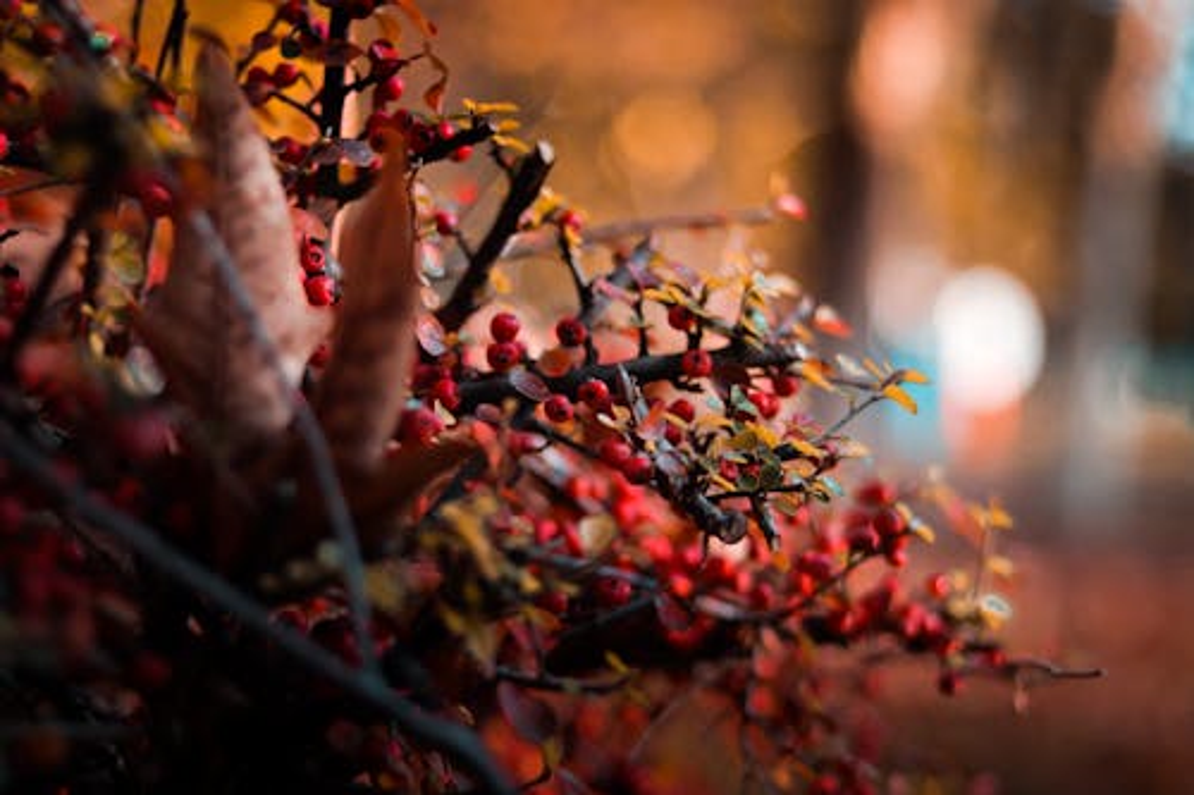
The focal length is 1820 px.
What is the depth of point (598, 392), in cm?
47.9
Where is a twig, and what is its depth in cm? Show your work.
Location: (302, 426)
Edges: (201, 211), (373, 669)
Apparent span = √((373 - 201)² + (669 - 211)²) = 489 px
Actual span ≈ 9.7 cm
Depth = focal length · actual span / apparent span = 1820 · 9.7 / 489 = 36.1 cm
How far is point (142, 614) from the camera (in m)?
0.414
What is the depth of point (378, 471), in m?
0.388
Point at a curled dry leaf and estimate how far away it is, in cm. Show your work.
Location: (263, 268)
Edges: (225, 53), (235, 454)
Apparent span = √((235 - 225)² + (454 - 53)²) = 401 px
Actual span ≈ 8.8 cm
Depth = focal length · actual span / apparent span = 1820 · 8.8 / 401 = 39.9 cm
